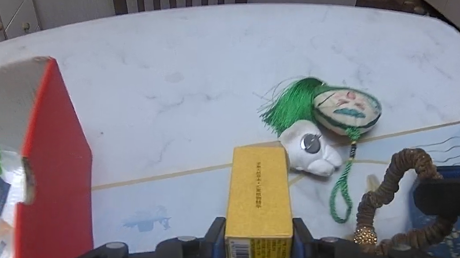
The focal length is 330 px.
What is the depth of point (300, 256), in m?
0.11
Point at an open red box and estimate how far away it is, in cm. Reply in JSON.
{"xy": [57, 165], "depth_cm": 16.1}
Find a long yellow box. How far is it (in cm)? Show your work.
Position in the image: (259, 200)
Endpoints: (227, 209), (291, 208)
Apparent size = sqrt((291 - 227)**2 + (209 - 208)**2) = 64 px
True size ~ 2.6 cm
Depth = focal length * true size / apparent size = 330 * 2.6 / 64 = 13.4 cm
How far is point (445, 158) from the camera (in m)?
0.29
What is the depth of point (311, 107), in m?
0.28
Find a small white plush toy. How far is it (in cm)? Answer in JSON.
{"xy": [312, 152], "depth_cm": 24.5}
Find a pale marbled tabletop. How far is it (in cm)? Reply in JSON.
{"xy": [189, 60], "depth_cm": 34.4}
